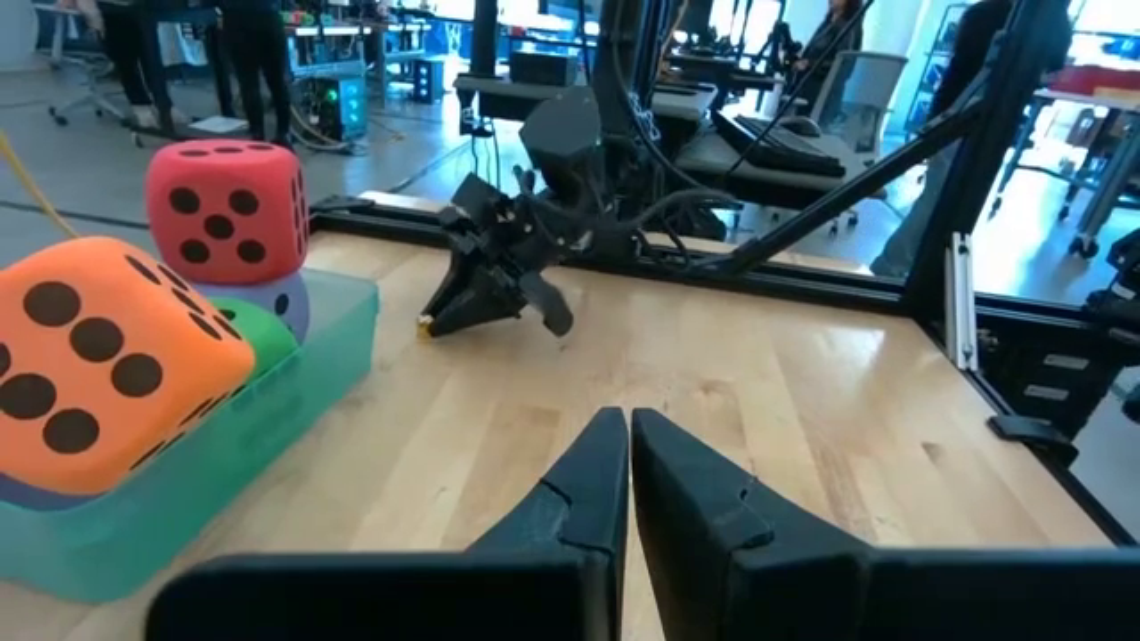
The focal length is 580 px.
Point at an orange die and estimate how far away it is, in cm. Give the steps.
Pixel: (125, 355)
Opposite edges: (127, 244), (127, 474)
Size in pixels = 474 − 244 = 230 px
True size ≈ 9.6 cm
Depth = focal length × true size ÷ size in pixels = 580 × 9.6 ÷ 230 = 24.2 cm
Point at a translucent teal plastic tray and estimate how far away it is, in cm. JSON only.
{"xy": [84, 552], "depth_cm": 24.3}
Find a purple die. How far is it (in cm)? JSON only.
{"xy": [278, 294], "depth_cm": 40.6}
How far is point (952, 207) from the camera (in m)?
0.63
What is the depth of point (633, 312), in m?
0.61
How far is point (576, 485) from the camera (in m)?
0.07
